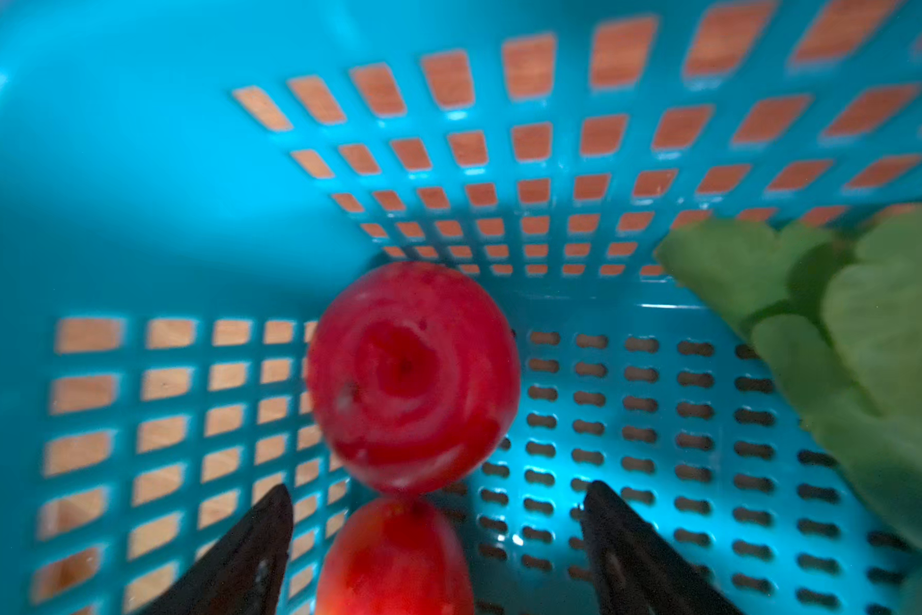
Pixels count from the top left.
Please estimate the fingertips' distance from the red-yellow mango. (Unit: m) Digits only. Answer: 0.02
